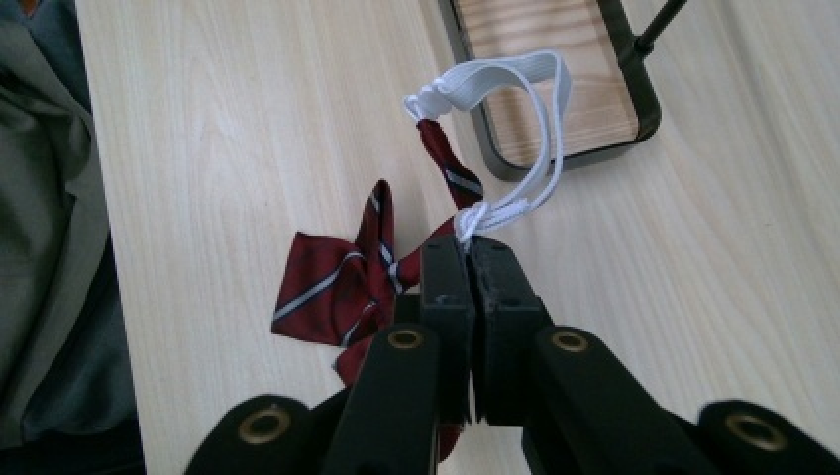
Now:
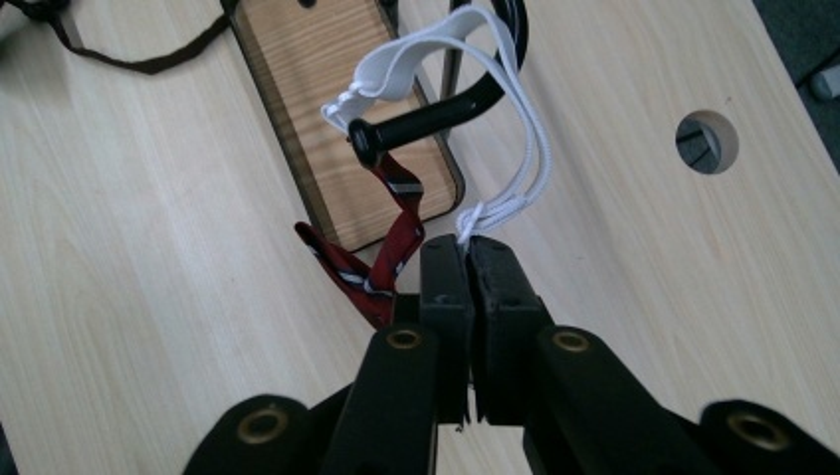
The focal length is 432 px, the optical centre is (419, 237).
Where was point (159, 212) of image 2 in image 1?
[311, 108]
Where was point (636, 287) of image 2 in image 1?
[836, 269]
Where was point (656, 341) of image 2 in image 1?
out of view
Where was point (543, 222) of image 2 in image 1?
[729, 179]
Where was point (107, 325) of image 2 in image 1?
[241, 216]
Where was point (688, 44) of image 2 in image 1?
out of view
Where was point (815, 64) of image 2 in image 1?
out of view
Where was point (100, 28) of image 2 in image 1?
out of view
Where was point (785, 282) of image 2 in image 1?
out of view
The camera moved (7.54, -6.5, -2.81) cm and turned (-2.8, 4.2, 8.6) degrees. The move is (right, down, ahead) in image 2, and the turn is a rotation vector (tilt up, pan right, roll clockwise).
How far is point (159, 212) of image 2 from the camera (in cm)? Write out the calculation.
In image 1: (311, 108)
Lens distortion: small
With the camera's turn undone = (311, 108) rotated by (2.8, -4.2, -8.6) degrees = (254, 102)
Shift in y = 102 − 212 = -110 px
Pixels from centre = 102 − 237 = -135 px
Depth = (focal length × move down − pixels from centre × move ahead) ÷ shift = (432 × (-6.5) − (-135) × (-2.81)) ÷ (-110) = (-2808 − 379.35) ÷ (-110) = -3187.35 ÷ (-110) = 29.0 cm
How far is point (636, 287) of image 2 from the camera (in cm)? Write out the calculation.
In image 1: (836, 269)
Lens distortion: small
With the camera's turn undone = (836, 269) rotated by (2.8, -4.2, -8.6) degrees = (778, 190)
Shift in x = 778 − 636 = 142 px
Pixels from centre = 778 − 419 = 359 px
Depth = (focal length × move right − pixels from centre × move ahead) ÷ shift = (432 × 7.54 − 359 × (-2.81)) ÷ 142 = (3257.28 − (-1008.79)) ÷ 142 = 4266.07 ÷ 142 = 30.0 cm
